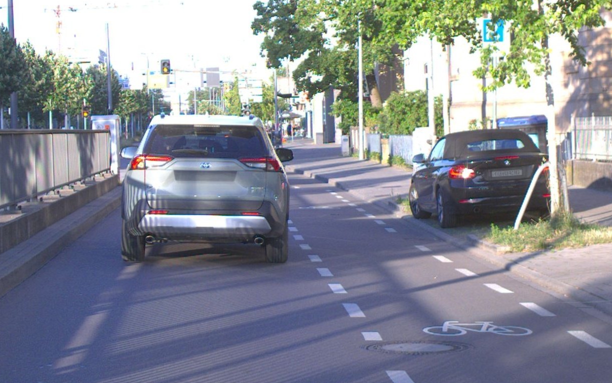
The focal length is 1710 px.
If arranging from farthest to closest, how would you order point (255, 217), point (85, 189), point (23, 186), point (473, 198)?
point (85, 189)
point (473, 198)
point (23, 186)
point (255, 217)

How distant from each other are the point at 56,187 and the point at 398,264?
21.7 feet

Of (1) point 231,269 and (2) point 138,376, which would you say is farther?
(1) point 231,269

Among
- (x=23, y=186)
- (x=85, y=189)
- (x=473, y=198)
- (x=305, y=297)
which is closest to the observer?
(x=305, y=297)

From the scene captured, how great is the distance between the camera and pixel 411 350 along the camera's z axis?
11.7m

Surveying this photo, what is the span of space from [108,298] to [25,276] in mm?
1139

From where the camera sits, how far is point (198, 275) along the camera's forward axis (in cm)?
1743

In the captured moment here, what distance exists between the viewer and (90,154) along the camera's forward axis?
97.0 feet

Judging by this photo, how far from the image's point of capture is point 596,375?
1067 cm

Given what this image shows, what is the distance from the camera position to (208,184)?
706 inches

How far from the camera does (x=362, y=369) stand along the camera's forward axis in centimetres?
1096

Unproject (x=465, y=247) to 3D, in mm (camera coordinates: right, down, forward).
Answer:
(2030, 706, 22026)

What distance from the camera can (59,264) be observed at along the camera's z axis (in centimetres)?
1832

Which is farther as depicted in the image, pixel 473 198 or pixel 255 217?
pixel 473 198

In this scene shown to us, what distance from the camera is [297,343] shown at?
1223 cm

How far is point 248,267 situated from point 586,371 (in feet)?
26.9

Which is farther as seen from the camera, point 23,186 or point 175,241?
point 23,186

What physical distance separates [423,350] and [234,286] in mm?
4754

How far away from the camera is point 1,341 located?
12.0 meters

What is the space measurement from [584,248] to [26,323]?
873cm

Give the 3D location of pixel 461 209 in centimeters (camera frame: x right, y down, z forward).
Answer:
(228, 26, 2534)

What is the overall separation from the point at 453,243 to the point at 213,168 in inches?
242

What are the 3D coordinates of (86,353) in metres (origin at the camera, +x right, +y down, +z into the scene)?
(-1.45, 1.06, 11.29)
